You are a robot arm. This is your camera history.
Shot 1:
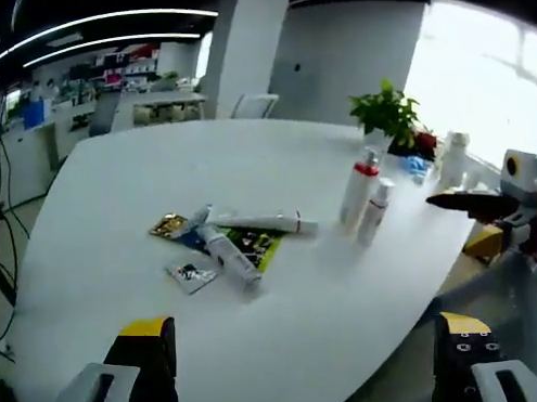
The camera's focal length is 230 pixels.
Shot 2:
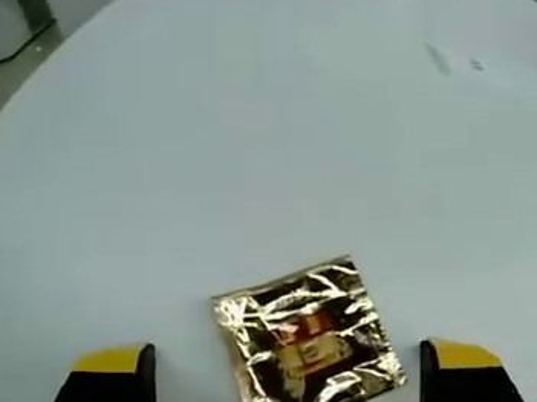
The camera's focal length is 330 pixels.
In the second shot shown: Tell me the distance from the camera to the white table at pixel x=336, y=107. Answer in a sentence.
The scene depth at the white table at pixel x=336, y=107 is 20.9 centimetres.
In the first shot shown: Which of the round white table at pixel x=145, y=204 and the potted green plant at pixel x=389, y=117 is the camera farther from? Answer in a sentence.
Given the round white table at pixel x=145, y=204 and the potted green plant at pixel x=389, y=117, the farther one from the lens is the potted green plant.
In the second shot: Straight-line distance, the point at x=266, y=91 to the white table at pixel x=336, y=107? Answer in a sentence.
A straight line from the point at x=266, y=91 to the white table at pixel x=336, y=107 would be 5.2 centimetres long.
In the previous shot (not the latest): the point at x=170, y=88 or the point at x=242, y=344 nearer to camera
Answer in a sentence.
The point at x=170, y=88 and the point at x=242, y=344 differ in depth, and the closer of them is the point at x=242, y=344.
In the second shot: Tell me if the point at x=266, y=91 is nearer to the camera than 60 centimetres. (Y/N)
Y.
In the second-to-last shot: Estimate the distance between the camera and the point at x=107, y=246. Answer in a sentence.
The point at x=107, y=246 is at a depth of 29.9 centimetres.
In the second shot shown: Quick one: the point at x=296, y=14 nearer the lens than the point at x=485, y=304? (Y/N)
N.
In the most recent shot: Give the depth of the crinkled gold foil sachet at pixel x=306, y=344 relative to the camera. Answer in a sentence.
The photo places the crinkled gold foil sachet at pixel x=306, y=344 at a depth of 12.2 centimetres.
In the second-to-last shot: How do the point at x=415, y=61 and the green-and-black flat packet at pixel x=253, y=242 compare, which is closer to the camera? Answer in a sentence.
Of the green-and-black flat packet at pixel x=253, y=242 and the point at x=415, y=61, the one nearer the lens is the green-and-black flat packet at pixel x=253, y=242.
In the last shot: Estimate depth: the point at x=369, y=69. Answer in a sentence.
Relative to the camera, the point at x=369, y=69 sits at a depth of 23.9 centimetres.
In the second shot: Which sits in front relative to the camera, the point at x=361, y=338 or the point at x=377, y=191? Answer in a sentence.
Comparing the point at x=361, y=338 and the point at x=377, y=191, the smaller distance from the camera belongs to the point at x=361, y=338.
